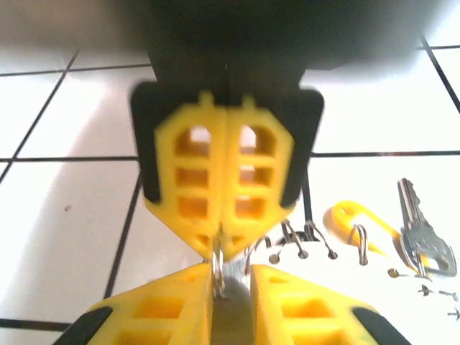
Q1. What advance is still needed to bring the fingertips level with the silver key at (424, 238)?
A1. 40mm

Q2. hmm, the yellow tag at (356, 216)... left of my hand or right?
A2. right

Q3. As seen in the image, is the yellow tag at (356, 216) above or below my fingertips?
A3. above

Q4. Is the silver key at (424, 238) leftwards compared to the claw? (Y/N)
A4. N

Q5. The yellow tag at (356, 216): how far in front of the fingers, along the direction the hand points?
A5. 52mm

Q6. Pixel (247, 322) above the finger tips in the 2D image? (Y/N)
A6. N

